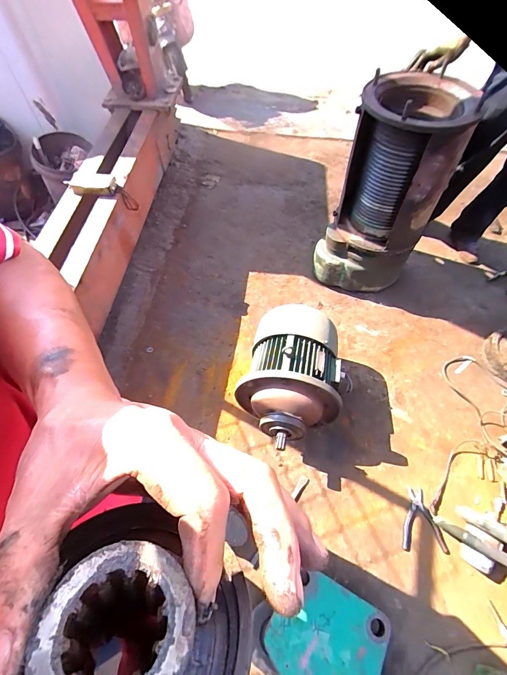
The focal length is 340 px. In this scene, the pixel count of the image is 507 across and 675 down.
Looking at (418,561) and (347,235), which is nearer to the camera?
(418,561)

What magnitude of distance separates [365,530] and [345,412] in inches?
15.86

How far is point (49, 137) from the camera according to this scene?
173.7 cm

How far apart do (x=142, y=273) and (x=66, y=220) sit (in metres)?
0.387

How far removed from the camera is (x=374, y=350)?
59.17 inches

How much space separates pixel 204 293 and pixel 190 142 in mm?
1229

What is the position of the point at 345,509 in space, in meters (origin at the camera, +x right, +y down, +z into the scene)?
(0.320, 0.596, 1.176)

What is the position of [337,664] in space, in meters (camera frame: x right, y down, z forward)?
(0.222, 0.863, 0.898)

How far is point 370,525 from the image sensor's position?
1.155 metres

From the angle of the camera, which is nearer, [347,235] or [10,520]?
[10,520]

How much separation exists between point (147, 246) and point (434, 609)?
1.848 m

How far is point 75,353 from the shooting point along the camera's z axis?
224 mm

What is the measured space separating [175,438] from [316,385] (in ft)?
3.019

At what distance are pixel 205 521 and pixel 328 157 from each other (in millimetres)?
2434

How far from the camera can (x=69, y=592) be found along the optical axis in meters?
0.125

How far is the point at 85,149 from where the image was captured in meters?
1.713

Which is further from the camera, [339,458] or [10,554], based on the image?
[339,458]

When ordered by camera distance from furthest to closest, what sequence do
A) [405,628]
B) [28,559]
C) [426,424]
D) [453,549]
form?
[426,424], [453,549], [405,628], [28,559]

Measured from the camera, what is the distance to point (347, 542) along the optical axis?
1.124m

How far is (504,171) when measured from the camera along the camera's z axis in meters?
1.447

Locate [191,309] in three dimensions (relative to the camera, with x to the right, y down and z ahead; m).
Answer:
(-0.299, -0.136, 1.620)

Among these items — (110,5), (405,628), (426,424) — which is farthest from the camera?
(110,5)

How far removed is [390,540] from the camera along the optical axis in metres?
1.130
